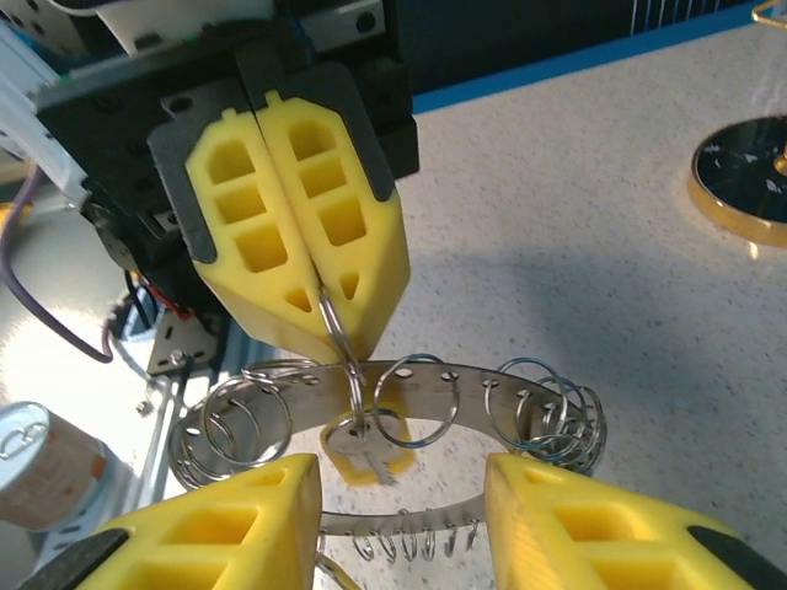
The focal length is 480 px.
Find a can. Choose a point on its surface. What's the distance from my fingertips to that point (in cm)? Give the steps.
Where the fingertips would meet: at (402, 478), depth: about 9.3 cm
Can: at (53, 464), depth: about 32.8 cm
Ahead = object depth - fingertip depth = 32.8 - 9.3 = 23.5 cm
Right of the fingertips: about -23.7 cm
Down from the fingertips: about 7.8 cm
Distance = sqrt(ahead^2 + right^2 + down^2) = sqrt(23.5^2 + (-23.7)^2 + 7.8^2) = 34.3 cm
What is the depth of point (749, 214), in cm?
36.8
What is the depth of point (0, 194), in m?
0.729
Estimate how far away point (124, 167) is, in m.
0.138
